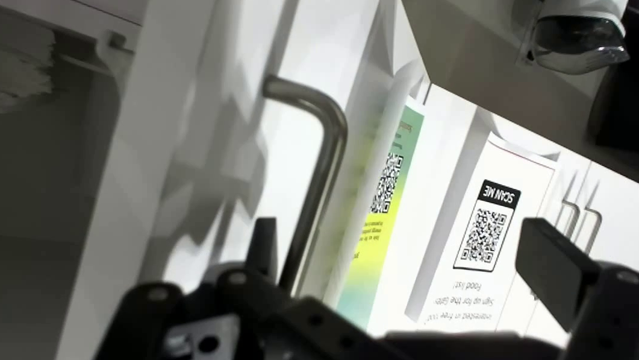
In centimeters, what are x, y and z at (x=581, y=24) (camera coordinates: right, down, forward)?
(52.3, -31.1, 89.4)

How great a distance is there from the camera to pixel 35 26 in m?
0.33

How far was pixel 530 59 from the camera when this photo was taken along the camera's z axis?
106.4 cm

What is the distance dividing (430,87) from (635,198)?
56.8 cm

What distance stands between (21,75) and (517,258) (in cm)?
36.5

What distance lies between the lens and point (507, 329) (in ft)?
2.19

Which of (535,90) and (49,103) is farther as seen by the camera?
(535,90)

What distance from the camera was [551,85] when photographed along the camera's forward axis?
3.736 feet

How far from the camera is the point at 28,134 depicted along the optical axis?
36.8 cm

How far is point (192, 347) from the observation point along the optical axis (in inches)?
4.37

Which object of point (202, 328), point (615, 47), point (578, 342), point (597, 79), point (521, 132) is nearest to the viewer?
point (578, 342)

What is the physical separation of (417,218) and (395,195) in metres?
0.05

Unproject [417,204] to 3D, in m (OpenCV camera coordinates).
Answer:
(0.113, 0.029, 0.511)

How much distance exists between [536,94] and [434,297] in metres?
0.78

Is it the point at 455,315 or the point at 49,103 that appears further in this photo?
the point at 455,315

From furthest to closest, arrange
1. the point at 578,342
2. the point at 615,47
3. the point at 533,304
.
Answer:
the point at 615,47 > the point at 533,304 > the point at 578,342

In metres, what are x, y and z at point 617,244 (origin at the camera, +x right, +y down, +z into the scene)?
(0.536, 0.116, 0.802)

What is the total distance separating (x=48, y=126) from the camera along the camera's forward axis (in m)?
0.38

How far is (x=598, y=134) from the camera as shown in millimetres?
1305

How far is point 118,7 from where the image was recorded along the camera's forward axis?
0.30 metres

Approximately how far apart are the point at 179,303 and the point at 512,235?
0.60 meters

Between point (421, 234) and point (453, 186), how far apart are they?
7.0 centimetres
